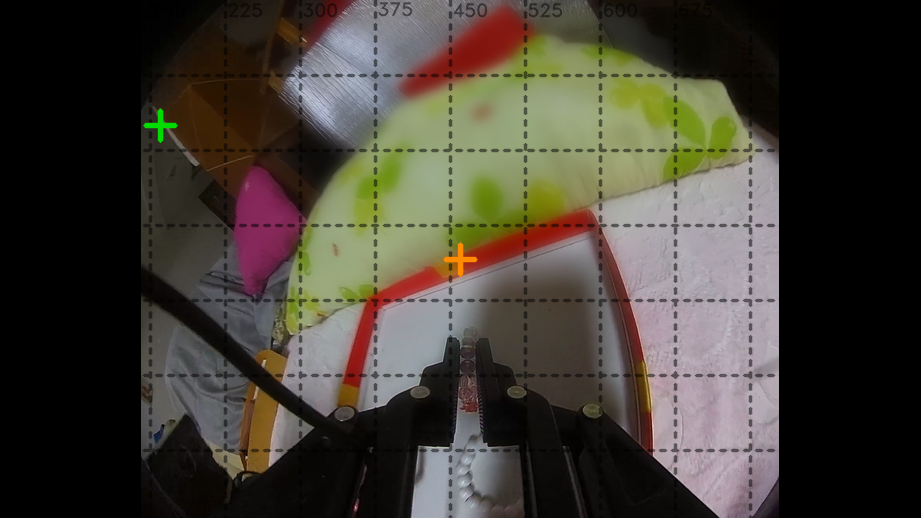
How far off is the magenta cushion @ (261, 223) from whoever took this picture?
57.3 centimeters
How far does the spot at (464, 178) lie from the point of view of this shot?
20.2 centimeters
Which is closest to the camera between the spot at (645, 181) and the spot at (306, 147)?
The spot at (645, 181)
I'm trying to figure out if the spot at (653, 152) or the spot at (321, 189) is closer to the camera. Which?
The spot at (653, 152)
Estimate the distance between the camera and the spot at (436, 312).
23.8 centimeters
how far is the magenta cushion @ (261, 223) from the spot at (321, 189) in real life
27.5 centimeters
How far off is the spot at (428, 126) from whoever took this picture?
25.1 centimeters
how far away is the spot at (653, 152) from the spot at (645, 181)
3.0 centimeters
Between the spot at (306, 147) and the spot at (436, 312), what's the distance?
93.0 centimeters
